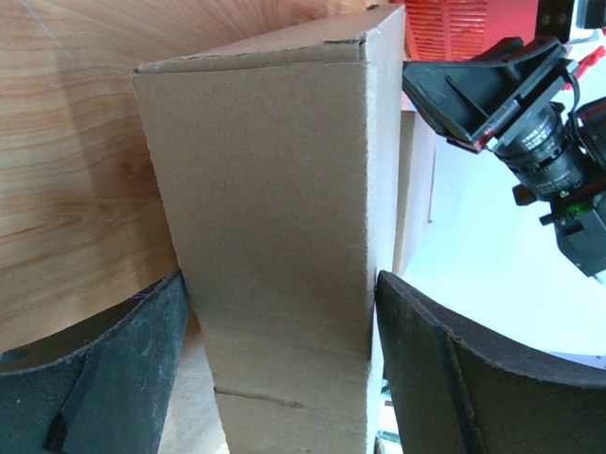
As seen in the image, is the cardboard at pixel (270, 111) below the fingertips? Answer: No
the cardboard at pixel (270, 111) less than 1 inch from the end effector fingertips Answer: No
